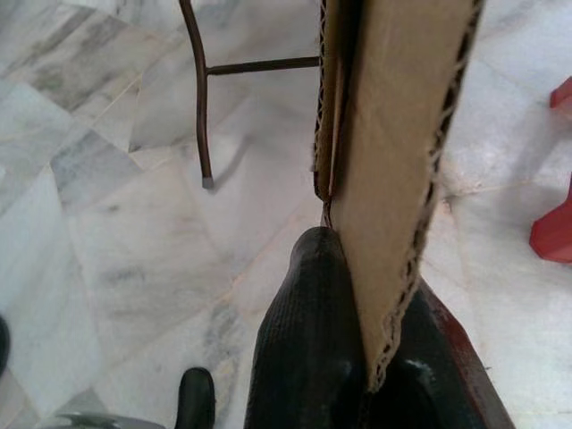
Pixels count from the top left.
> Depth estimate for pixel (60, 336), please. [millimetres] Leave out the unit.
786
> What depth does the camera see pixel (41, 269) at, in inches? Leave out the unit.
33.7
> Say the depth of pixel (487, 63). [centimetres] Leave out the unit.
73.3
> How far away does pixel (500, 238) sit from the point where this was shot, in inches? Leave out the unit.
24.7
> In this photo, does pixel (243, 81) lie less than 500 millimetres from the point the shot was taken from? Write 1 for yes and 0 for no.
0
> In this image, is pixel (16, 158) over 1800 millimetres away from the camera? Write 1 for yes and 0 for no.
0
